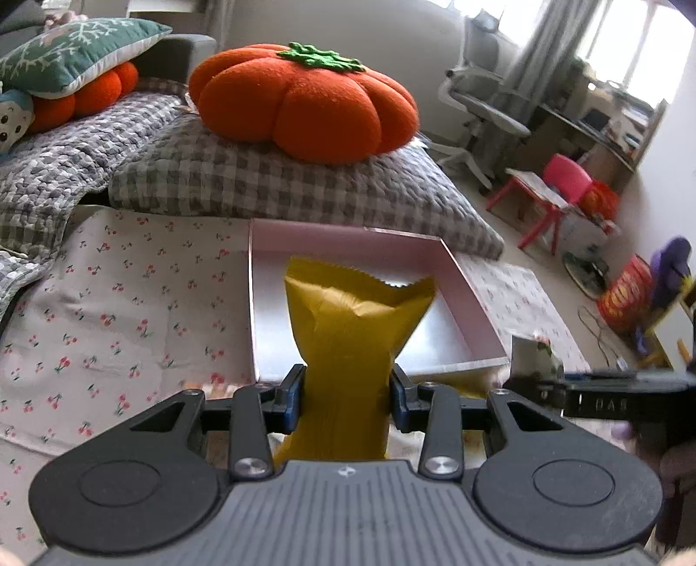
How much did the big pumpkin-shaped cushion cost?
I can't tell its price from a photo.
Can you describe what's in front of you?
My gripper is around a shiny yellow pouch, with a white-bottomed tray with pink sides just behind it on a cloth with small red prints. Beyond that is a sofa with grey checked covers and orange cushions. The rest of the room has some clutter near a bright window.
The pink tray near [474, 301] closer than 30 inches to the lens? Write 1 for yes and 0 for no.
1
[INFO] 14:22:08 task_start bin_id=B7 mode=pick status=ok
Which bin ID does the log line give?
B7
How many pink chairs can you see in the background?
One.
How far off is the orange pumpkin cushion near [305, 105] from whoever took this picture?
13.4 inches
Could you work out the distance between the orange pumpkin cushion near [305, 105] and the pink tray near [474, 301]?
12.2 inches
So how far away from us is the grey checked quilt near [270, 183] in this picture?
15.7 inches
